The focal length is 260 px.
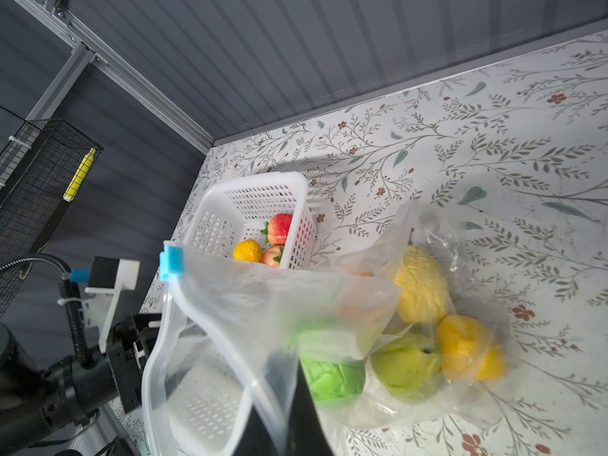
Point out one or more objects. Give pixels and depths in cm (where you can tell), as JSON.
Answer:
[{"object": "green pear", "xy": [406, 363], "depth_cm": 22.8}, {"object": "round green fruit", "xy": [331, 379]}, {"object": "zip-top bag", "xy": [268, 308]}]

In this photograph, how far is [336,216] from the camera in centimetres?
43.9

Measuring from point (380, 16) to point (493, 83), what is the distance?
19.3cm

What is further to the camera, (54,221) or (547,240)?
(54,221)

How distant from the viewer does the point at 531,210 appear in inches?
11.82

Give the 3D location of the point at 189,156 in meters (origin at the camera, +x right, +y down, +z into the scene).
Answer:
(-0.383, -0.222, 0.818)

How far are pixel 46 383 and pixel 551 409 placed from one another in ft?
1.47

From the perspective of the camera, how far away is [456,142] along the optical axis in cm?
37.7

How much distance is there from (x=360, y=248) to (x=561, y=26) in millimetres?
392

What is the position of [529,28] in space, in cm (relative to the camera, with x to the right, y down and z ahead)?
(31.8, -26.6, 38.5)

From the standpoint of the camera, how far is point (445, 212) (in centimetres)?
34.8

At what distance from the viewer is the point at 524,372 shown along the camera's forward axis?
25.5 cm

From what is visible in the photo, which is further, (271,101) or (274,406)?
(271,101)

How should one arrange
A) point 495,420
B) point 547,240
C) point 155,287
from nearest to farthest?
point 495,420 → point 547,240 → point 155,287

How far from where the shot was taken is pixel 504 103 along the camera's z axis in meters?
0.36

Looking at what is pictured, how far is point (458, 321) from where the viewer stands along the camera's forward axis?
235mm

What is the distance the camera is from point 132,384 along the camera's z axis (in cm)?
24.1

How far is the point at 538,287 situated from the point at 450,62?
1.181 feet
